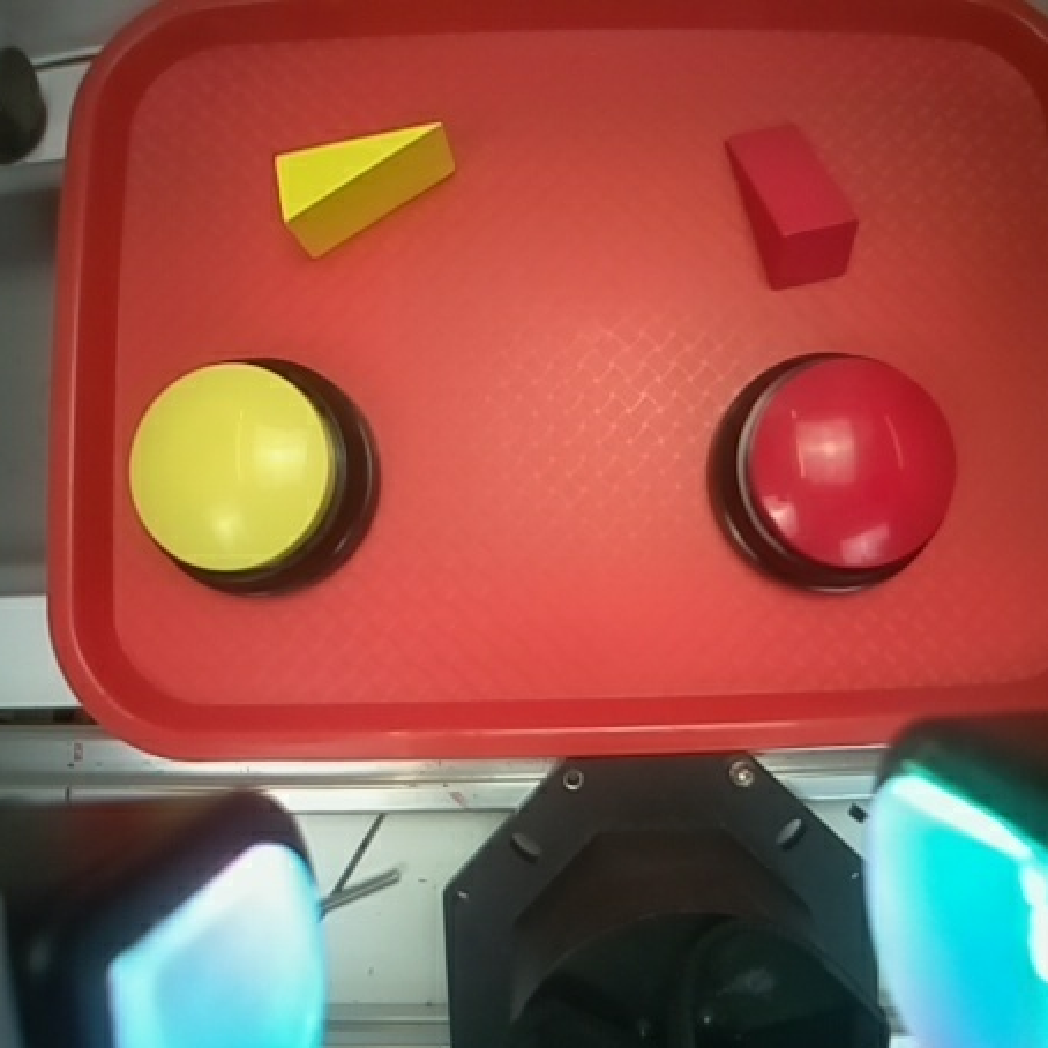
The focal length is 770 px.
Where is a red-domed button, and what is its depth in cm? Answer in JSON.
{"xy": [846, 465], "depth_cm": 24.9}
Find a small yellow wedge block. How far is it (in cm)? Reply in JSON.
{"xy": [368, 185], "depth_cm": 27.0}
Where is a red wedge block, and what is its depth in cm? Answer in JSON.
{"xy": [792, 204], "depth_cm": 26.9}
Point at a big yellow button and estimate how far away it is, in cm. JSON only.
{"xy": [234, 469], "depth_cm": 25.1}
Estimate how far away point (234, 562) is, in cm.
25.5
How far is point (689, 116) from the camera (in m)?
0.29
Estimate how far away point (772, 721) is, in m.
0.27
